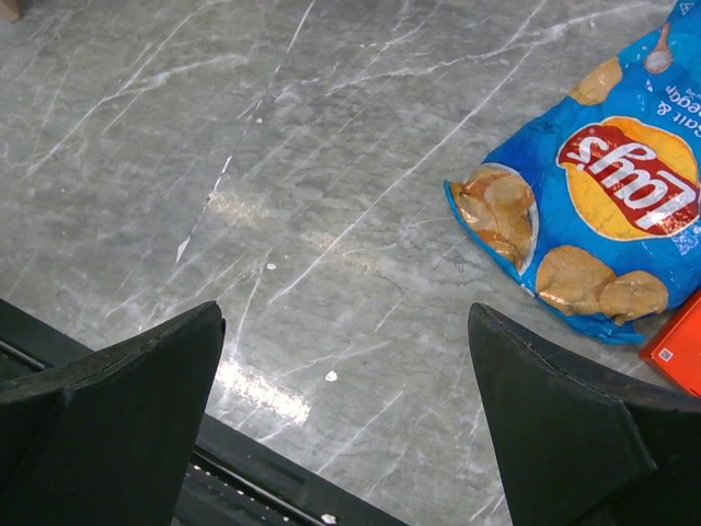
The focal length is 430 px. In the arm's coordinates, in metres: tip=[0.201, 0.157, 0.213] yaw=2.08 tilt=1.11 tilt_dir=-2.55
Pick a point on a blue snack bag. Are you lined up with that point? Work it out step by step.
Blue snack bag: pixel (583, 205)
Going straight down, the gripper lands at: (395, 341)
Gap right in the image ~ 0.146 m
Gap up in the image ~ 0.099 m
Image right, in the arm's axes = (cos(yaw), sin(yaw)) = (cos(2.08), sin(2.08)) = (-0.487, 0.873)
Image up, in the arm's axes = (-sin(yaw), cos(yaw)) = (-0.873, -0.487)
Move = gap right * image right + gap up * image up = 0.146 * (-0.487, 0.873) + 0.099 * (-0.873, -0.487) = (-0.158, 0.079) m
New position = tip + move = (0.201, 0.157) + (-0.158, 0.079) = (0.043, 0.236) m
Length of the move = sqrt((-0.158)**2 + 0.079**2) = 0.177 m
Lined up (within 0.02 m)? 0.177 >= 0.02, so no
